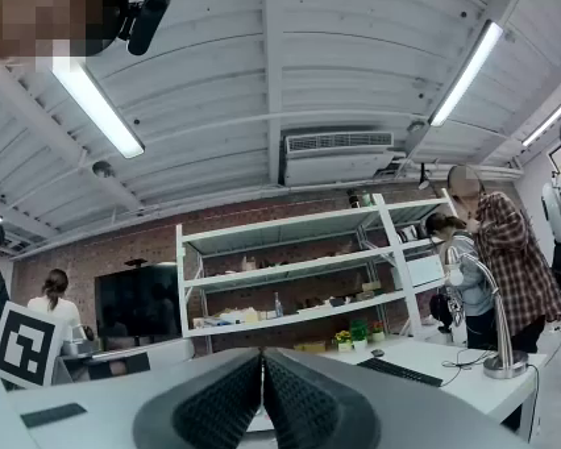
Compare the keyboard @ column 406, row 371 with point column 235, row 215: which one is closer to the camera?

That would be the keyboard @ column 406, row 371.

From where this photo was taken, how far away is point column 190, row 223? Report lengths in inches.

Point column 190, row 223 sits about 99.2in away.

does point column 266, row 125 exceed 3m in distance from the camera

No

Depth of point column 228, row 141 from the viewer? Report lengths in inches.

85.1in from the camera.

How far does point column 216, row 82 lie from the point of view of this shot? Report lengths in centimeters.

Close to 150.1cm.

